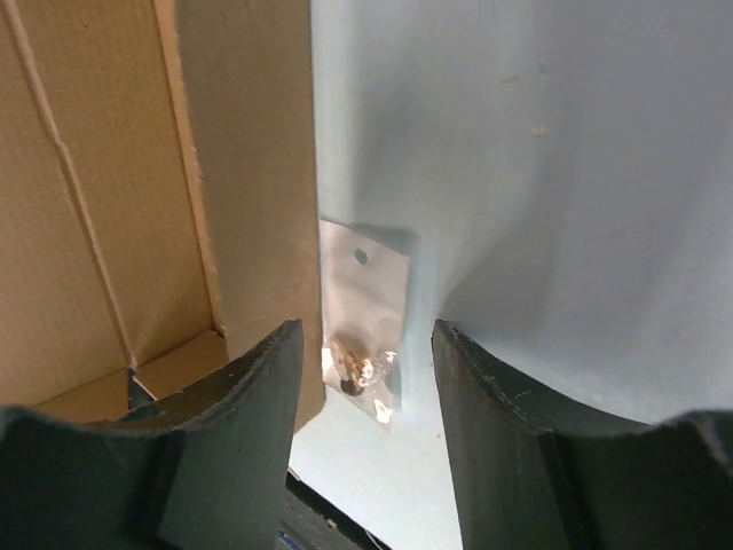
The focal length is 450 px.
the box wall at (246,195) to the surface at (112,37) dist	4.0 inches.
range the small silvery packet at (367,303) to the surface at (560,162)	3.5 inches.
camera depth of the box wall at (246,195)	5.3 inches.
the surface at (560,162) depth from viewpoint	4.2 inches.
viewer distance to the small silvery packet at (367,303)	6.7 inches.
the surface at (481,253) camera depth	5.1 inches.
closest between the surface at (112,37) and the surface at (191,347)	The surface at (112,37).
